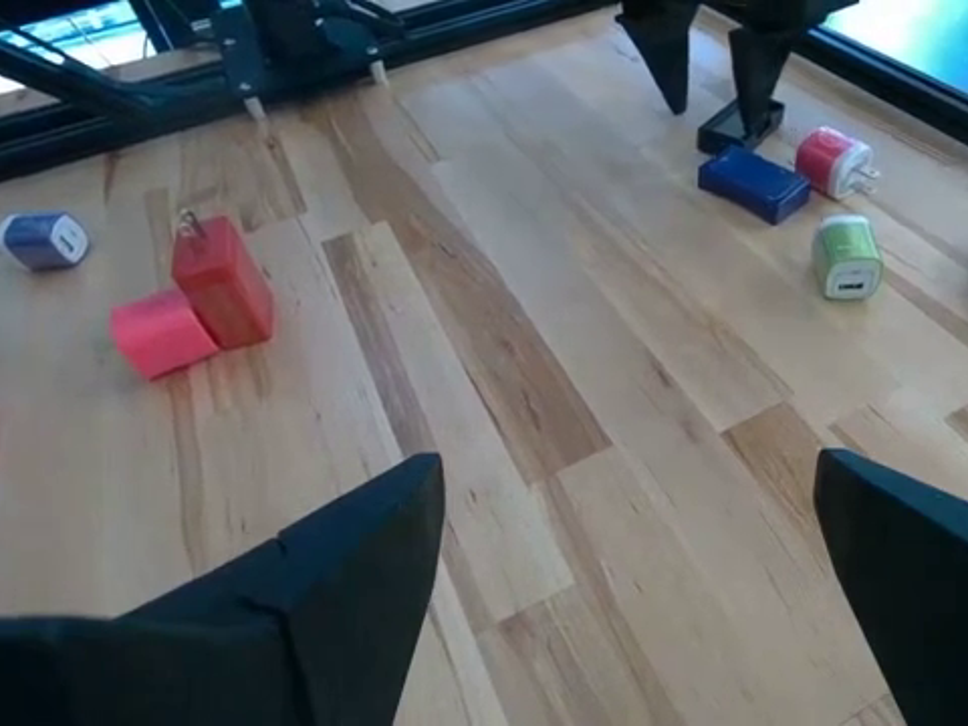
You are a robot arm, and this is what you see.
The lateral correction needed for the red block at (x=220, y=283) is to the left.
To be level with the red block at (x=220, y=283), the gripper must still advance 22.6 centimeters.
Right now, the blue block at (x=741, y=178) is 33.1 centimeters from the gripper tips.
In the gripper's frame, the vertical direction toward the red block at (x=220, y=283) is down.
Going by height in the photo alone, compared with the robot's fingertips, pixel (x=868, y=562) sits lower.
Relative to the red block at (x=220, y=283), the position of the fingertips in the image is lower.
